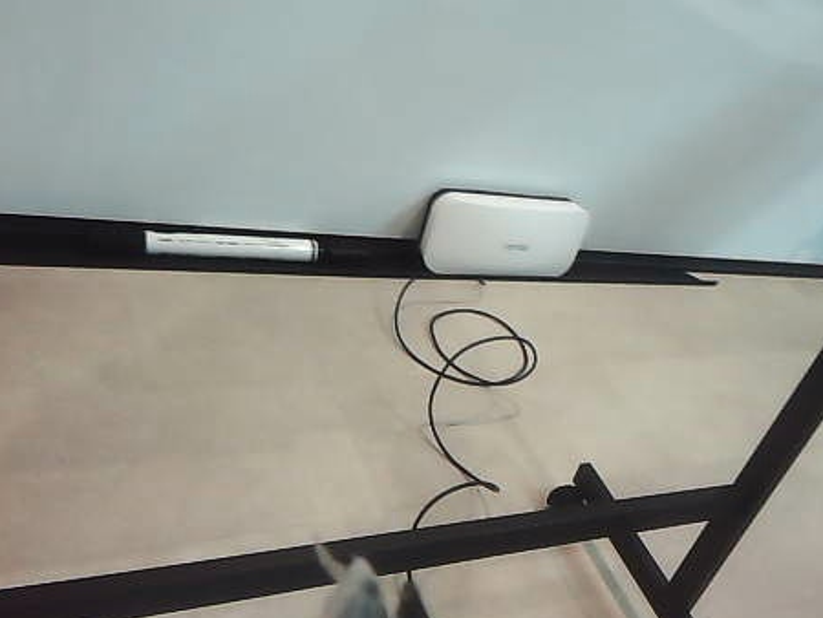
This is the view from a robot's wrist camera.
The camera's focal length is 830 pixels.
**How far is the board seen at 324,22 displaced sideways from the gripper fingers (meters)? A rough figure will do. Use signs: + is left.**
+0.08

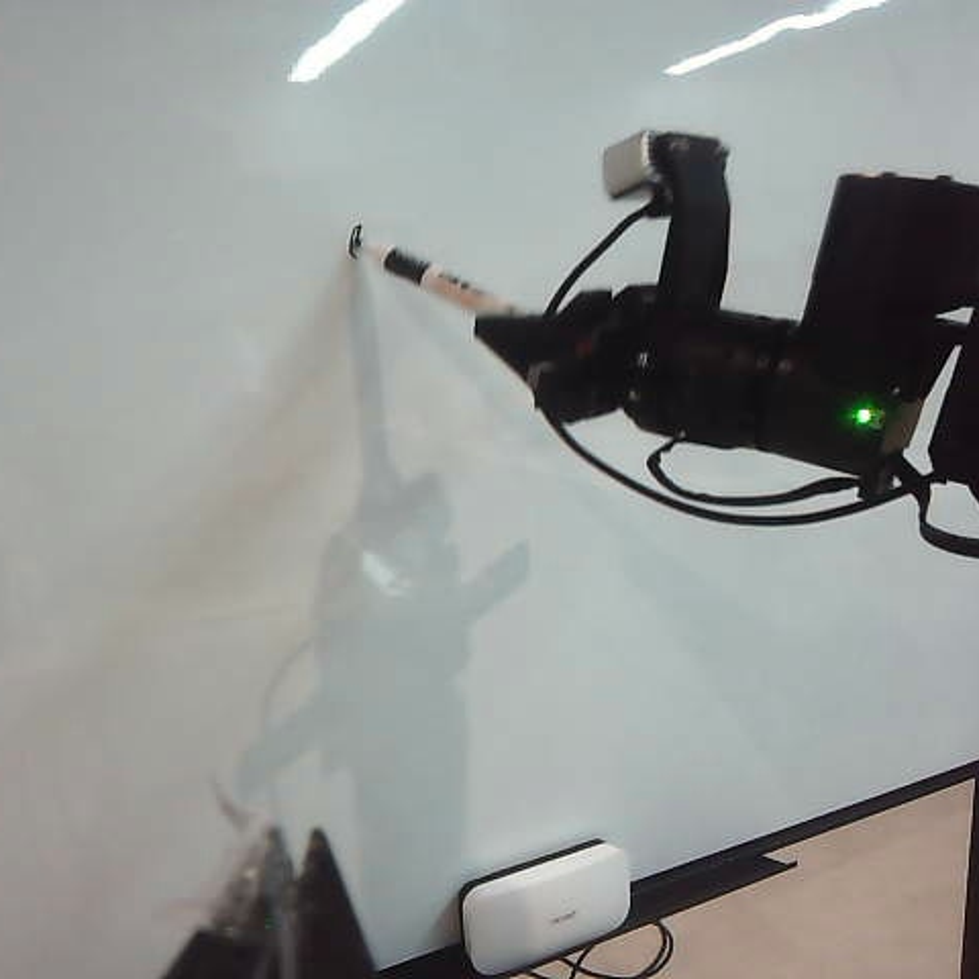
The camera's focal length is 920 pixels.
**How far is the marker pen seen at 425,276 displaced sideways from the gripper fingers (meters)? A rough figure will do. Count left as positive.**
-0.03

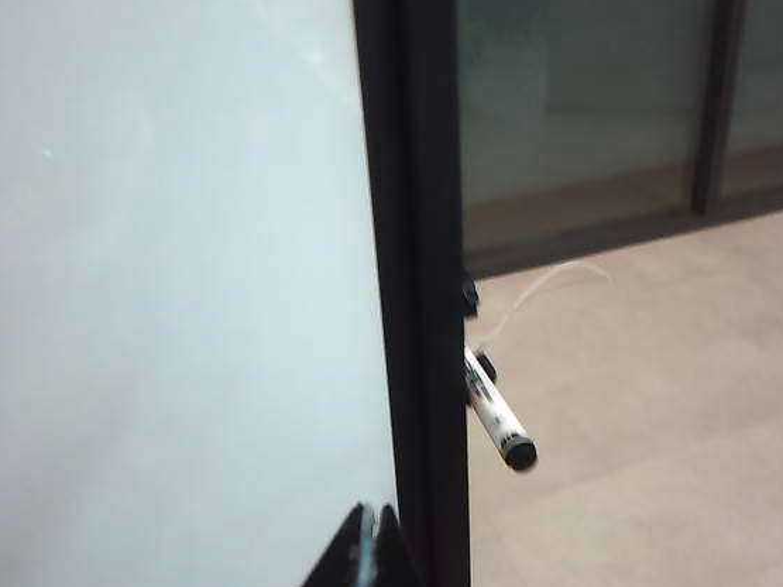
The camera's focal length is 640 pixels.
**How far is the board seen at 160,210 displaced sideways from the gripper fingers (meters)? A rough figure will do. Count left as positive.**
+0.10

